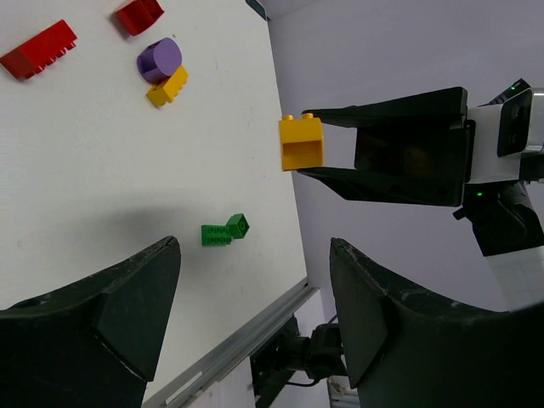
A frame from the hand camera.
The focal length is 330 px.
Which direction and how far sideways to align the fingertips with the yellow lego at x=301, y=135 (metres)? 0.032 metres right
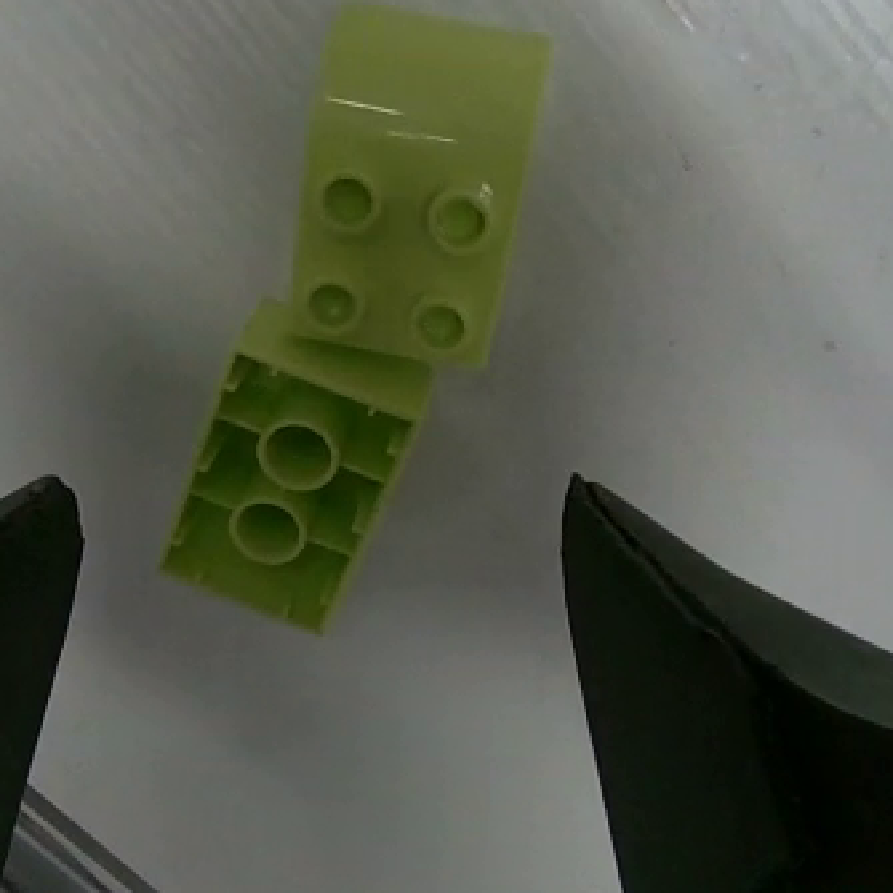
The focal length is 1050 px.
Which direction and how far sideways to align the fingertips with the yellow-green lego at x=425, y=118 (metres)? 0.015 metres right
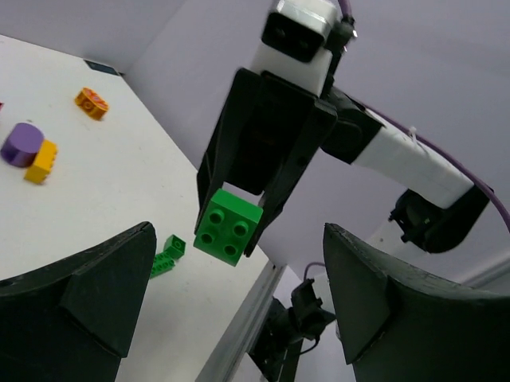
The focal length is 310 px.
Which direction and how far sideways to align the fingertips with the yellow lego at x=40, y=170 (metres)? 0.288 metres left
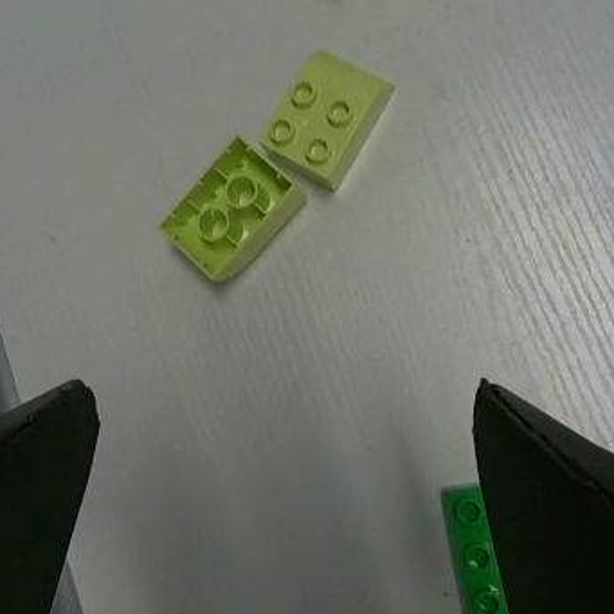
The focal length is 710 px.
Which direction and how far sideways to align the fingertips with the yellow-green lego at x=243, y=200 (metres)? 0.022 metres left
